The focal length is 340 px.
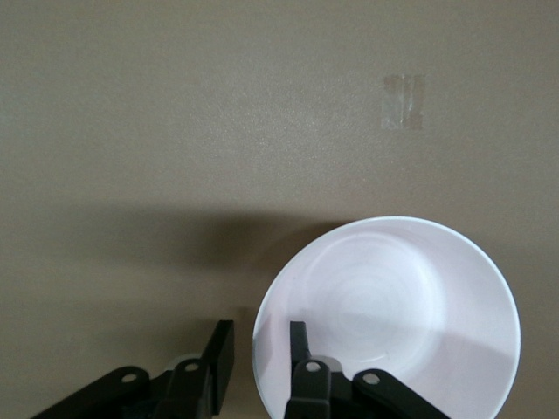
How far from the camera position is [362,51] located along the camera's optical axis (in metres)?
0.174

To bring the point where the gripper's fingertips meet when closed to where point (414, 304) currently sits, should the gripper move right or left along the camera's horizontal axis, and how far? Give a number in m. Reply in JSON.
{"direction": "right", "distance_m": 0.084}

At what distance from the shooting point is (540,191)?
0.185m

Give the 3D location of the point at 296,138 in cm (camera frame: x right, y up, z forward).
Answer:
(0.8, 3.9, 17.8)

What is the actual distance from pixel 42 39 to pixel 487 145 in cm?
23.7

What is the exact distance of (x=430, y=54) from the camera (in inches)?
6.90

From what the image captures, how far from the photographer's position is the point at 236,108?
0.175 metres

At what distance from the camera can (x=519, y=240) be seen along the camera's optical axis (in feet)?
0.617

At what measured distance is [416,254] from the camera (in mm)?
182

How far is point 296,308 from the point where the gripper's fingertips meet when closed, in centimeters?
3.0

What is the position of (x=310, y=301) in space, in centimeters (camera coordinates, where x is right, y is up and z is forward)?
(1.6, -4.8, 18.6)

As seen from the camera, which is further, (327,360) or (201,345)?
(201,345)

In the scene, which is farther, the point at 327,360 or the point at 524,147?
the point at 524,147

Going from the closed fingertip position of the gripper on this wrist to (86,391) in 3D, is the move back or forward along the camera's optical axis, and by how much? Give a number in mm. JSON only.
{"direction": "back", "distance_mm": 62}

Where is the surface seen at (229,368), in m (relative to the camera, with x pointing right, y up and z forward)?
(-0.024, -0.071, 0.153)

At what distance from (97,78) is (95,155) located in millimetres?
39

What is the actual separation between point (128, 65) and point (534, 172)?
0.223 meters

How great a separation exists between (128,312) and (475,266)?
0.588 feet

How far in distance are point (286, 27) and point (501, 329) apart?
180mm

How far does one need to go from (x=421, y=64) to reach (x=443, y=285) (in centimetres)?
11.7

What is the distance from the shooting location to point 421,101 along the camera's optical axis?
178 mm

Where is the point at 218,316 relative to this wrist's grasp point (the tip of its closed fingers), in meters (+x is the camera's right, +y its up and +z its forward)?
(-0.025, 0.005, 0.023)

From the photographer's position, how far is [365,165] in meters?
0.181

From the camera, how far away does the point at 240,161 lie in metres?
0.179
